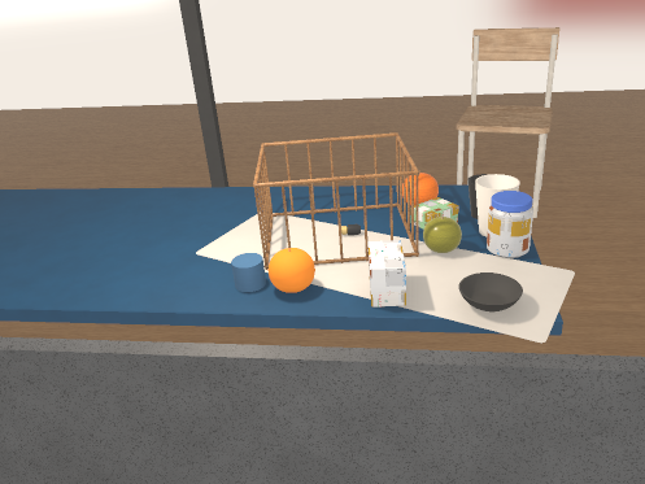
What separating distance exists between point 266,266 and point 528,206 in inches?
19.40

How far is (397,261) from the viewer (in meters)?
0.931

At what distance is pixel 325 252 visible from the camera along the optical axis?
113.6 centimetres

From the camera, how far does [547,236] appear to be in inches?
104.98

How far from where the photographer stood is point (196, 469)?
0.615 m

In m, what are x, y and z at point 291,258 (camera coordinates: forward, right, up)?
(0.971, -0.052, -0.029)

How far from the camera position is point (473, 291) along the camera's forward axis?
95.2 centimetres

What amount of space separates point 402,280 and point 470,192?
0.374 metres

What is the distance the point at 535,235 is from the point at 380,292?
1980 millimetres

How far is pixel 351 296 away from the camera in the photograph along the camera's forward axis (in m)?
0.984

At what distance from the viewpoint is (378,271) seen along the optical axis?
0.917 meters

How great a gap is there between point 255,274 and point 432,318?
318 mm

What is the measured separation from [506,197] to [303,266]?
39.7cm

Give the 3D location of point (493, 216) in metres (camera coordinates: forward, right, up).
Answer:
(1.039, 0.313, 0.047)

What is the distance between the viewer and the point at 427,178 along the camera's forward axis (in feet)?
4.130

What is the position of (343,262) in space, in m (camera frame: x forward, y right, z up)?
(1.091, 0.040, -0.040)

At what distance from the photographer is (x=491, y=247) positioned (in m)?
1.069
